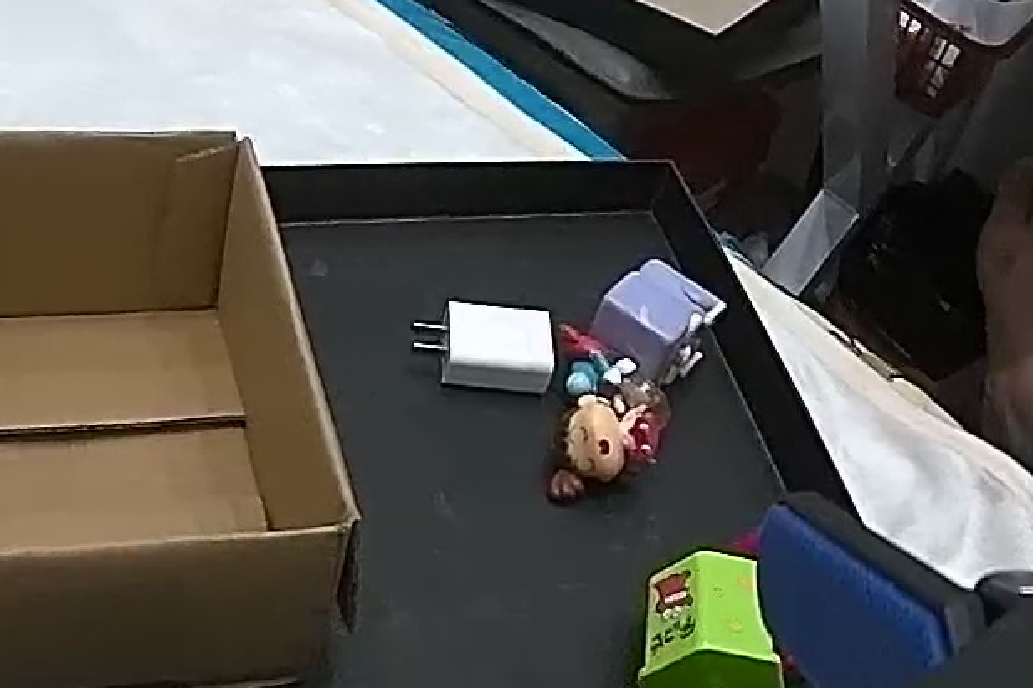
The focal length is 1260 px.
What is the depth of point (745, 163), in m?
1.059
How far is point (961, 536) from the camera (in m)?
0.492
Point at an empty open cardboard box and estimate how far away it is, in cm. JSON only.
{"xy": [69, 382], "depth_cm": 49.1}
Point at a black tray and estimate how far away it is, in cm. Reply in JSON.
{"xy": [488, 667], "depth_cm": 43.2}
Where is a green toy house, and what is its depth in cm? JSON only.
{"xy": [709, 641], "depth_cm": 39.5}
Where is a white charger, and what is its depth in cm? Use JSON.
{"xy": [496, 349], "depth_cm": 52.8}
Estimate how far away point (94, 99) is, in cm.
66.9
